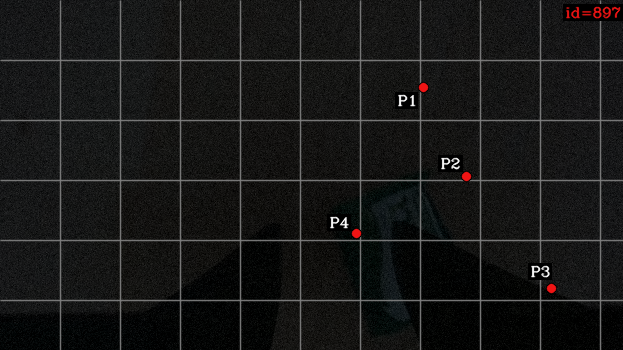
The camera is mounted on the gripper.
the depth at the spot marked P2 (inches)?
4.8

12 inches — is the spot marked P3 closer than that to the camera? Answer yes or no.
Yes

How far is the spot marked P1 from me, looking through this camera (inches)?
4.7

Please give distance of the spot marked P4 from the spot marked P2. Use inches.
1.8

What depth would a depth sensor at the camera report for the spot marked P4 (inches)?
4.3

